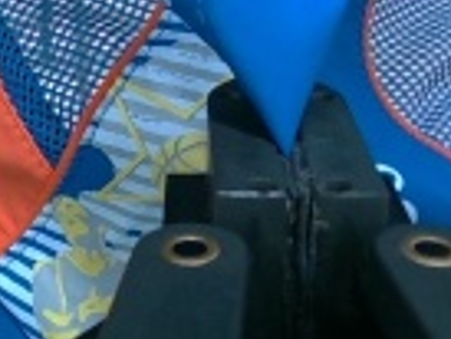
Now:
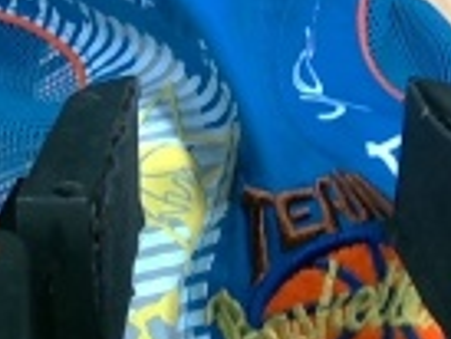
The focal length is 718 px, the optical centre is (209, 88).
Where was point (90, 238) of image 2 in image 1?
on the gripper
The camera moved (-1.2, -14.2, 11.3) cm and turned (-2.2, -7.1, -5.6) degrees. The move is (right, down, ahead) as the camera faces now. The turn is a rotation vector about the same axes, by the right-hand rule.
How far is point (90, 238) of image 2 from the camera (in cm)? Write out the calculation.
Same point in image 1: it moves with the camera, so can't triangulate
Depth ≈ 7.1 cm
